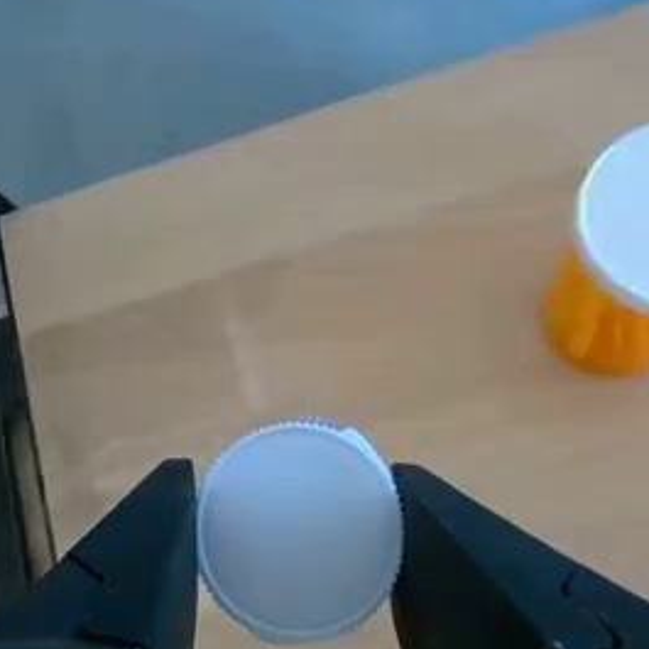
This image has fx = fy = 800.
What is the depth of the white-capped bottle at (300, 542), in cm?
9.5
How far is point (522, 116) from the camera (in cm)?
25.5
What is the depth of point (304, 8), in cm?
141.9
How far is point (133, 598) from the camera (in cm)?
6.9
